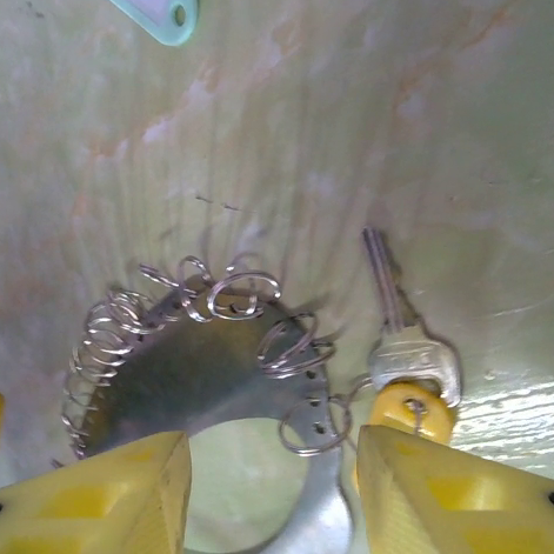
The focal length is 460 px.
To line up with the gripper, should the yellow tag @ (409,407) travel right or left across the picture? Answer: left
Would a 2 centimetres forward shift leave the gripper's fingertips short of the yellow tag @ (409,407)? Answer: yes
